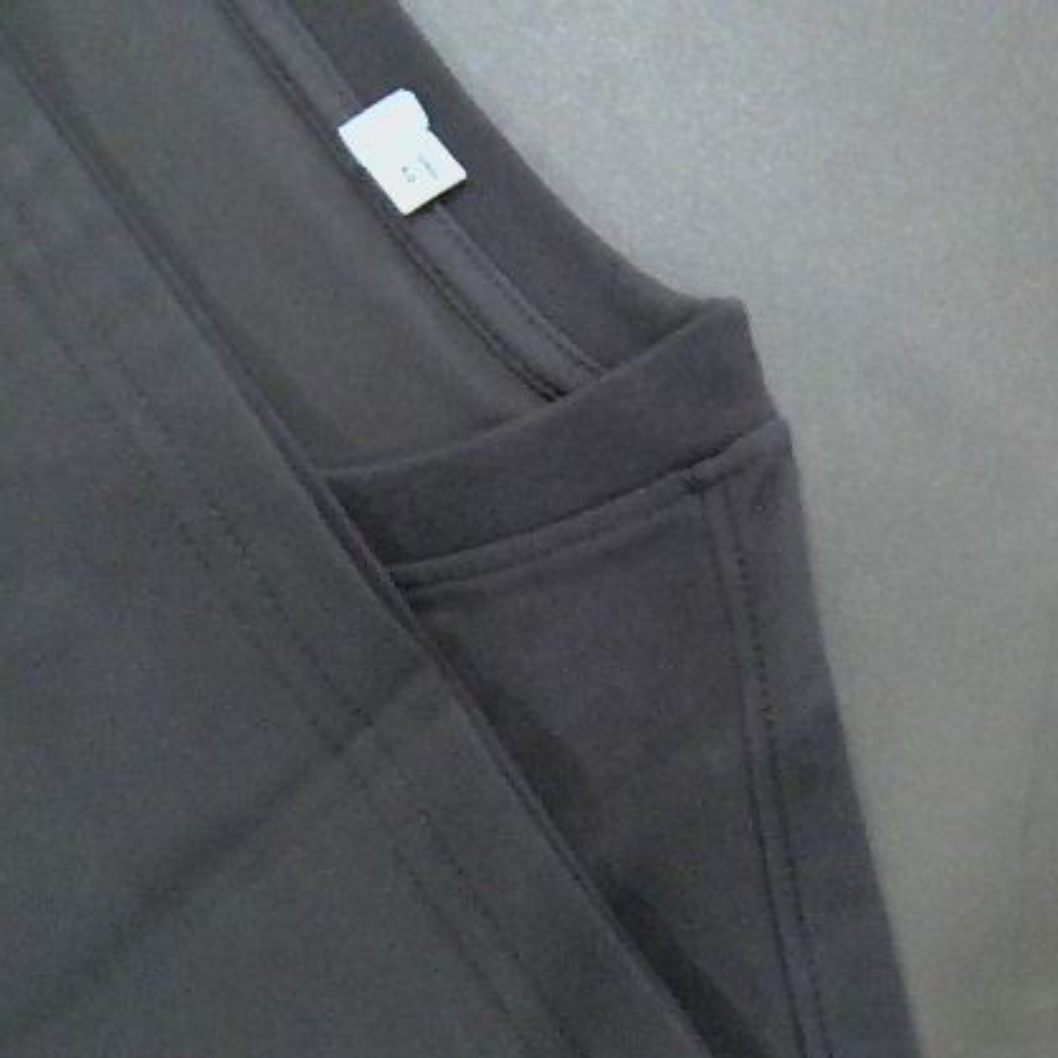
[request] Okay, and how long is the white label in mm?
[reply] 19
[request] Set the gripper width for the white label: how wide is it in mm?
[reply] 12
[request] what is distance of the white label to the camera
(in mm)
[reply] 190
